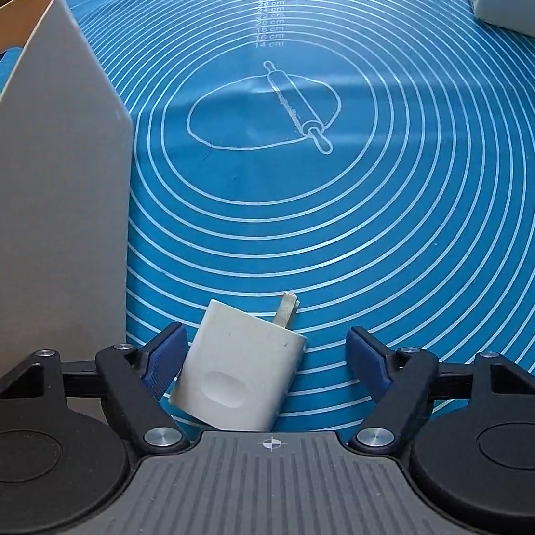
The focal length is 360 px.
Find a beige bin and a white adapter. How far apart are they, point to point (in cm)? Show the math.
Beige bin: pixel (22, 177), depth ≈ 9.9 cm
White adapter: pixel (242, 360), depth ≈ 12.9 cm
Gap in the image plane ≈ 9.8 cm
Depth gap = 12.9 − 9.9 = 3.0 cm
Distance = √(gap in the image plane² + depth gap²) = √(9.8² + 3.0²) = 10.2 cm
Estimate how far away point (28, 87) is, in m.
0.098
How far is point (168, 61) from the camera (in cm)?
24.1
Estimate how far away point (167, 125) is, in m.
0.219
